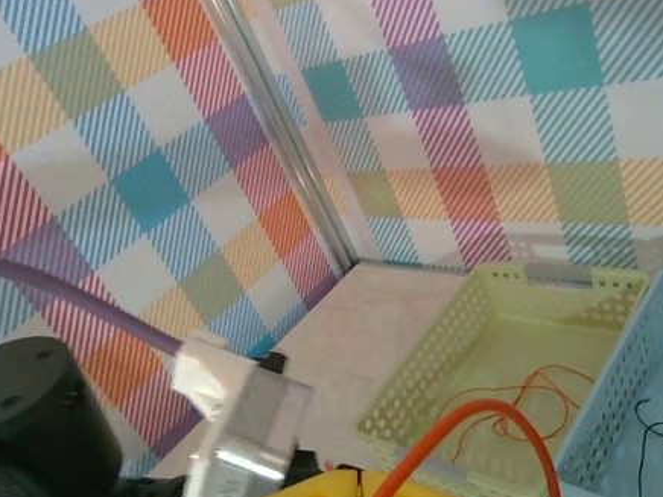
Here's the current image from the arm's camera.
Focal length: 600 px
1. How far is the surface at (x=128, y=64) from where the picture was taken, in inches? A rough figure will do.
32in
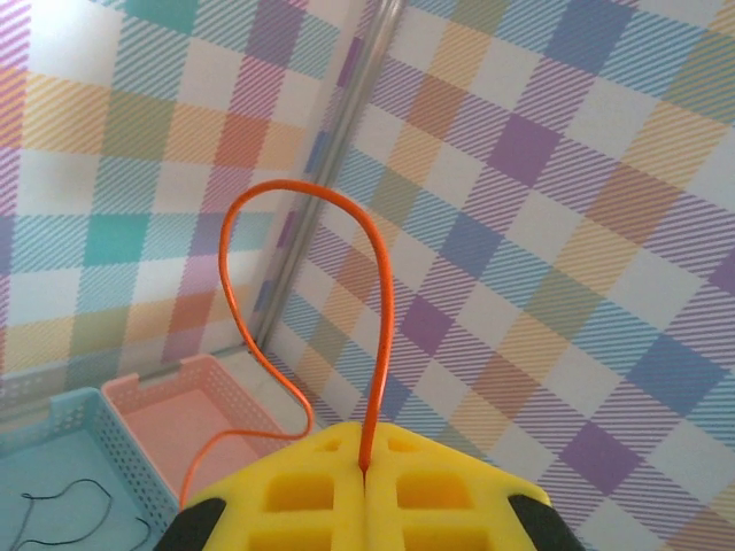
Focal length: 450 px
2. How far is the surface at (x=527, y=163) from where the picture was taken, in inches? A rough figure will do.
28in
